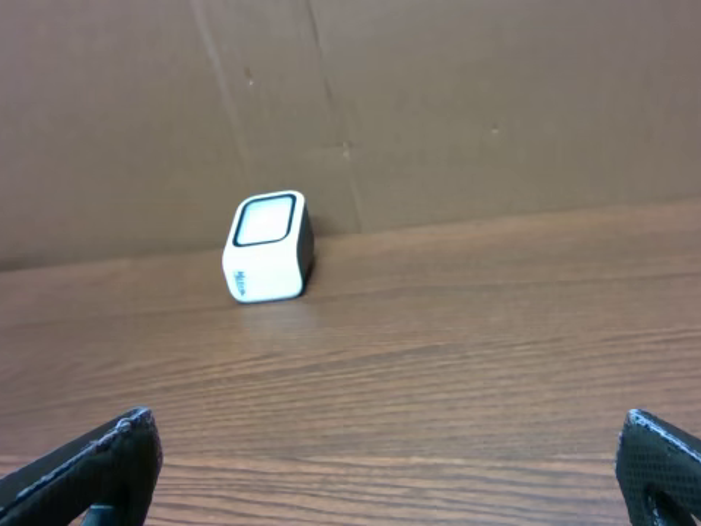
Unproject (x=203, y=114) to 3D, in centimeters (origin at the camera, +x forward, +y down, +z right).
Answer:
(64.9, -19.9, -19.5)

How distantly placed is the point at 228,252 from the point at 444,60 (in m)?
0.336

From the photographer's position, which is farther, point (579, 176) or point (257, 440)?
point (579, 176)

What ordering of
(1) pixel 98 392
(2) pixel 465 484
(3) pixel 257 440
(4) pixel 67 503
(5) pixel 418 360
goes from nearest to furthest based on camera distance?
(4) pixel 67 503 < (2) pixel 465 484 < (3) pixel 257 440 < (5) pixel 418 360 < (1) pixel 98 392

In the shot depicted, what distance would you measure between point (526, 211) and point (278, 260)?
0.326 m

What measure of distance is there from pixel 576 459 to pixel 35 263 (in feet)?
3.025

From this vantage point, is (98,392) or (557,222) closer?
(98,392)

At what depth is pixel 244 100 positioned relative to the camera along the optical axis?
0.625m

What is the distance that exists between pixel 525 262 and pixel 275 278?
0.919 feet

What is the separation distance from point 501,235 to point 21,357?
23.26 inches

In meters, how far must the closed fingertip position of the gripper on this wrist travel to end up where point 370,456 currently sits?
0.266

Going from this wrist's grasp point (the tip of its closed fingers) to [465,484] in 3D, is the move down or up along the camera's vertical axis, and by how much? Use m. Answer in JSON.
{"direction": "down", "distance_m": 0.109}

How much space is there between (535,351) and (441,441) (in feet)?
0.390

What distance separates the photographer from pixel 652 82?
0.503 m

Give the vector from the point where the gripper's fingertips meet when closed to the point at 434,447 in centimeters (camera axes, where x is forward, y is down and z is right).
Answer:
(23.7, 9.6, 5.3)

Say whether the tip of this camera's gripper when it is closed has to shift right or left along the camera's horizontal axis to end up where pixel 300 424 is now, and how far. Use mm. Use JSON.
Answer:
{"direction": "left", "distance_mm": 46}

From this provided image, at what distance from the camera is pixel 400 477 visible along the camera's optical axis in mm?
317

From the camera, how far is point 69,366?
0.541 m

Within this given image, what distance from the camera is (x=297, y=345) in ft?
1.557

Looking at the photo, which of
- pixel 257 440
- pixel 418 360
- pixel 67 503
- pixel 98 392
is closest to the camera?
pixel 67 503

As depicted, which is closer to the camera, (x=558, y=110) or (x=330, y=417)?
(x=330, y=417)

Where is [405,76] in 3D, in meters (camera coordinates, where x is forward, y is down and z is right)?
(0.565, -0.224, 0.067)

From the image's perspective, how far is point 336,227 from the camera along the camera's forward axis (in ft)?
2.252

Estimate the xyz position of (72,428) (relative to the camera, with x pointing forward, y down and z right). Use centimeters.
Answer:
(44.4, 14.9, -24.9)

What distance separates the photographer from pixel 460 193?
0.618 m

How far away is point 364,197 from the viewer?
0.655 meters

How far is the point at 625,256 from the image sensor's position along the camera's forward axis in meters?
0.476
